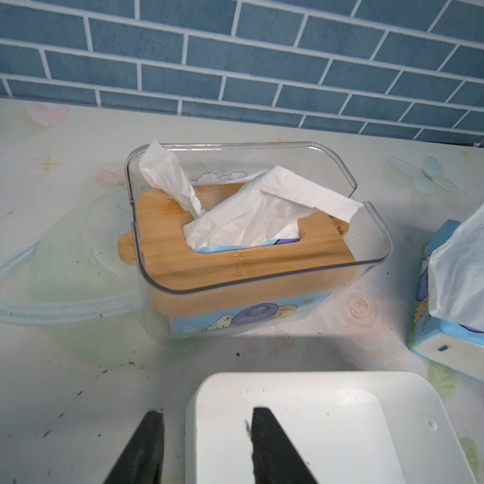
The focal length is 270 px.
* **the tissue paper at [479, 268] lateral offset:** right 24.1 centimeters
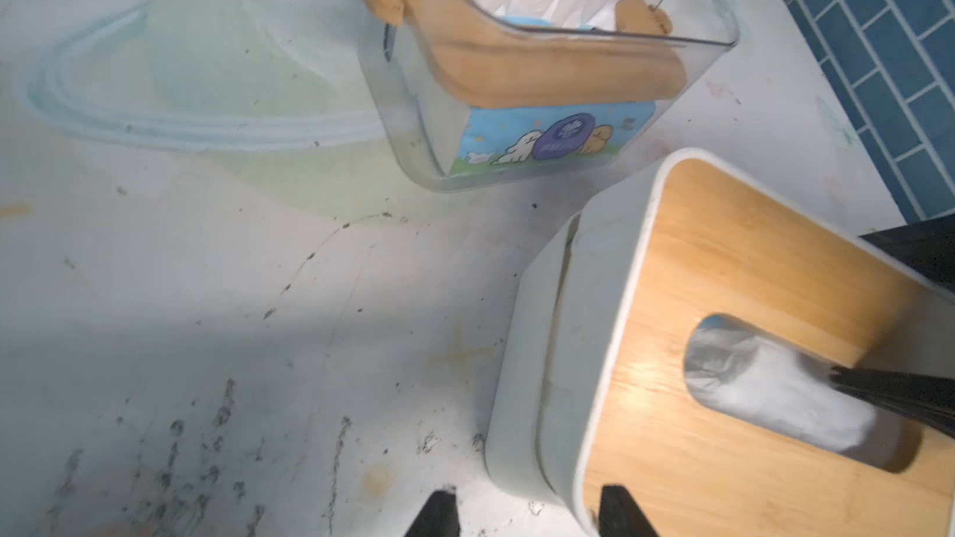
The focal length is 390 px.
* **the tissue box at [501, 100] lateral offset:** left 1.3 centimeters
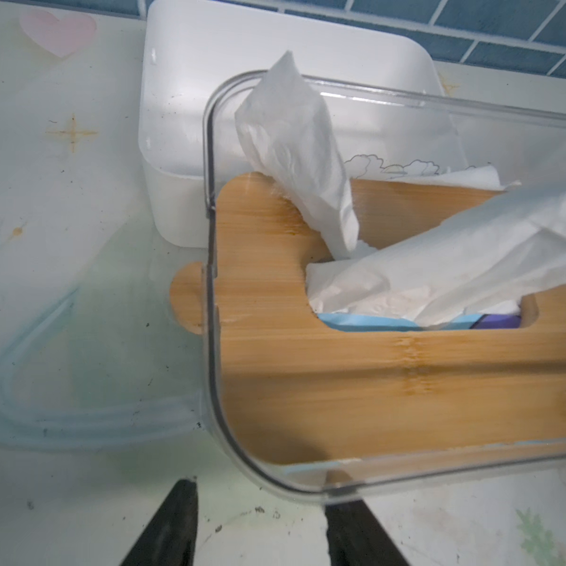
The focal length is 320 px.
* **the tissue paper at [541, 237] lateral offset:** right 7.6 centimeters
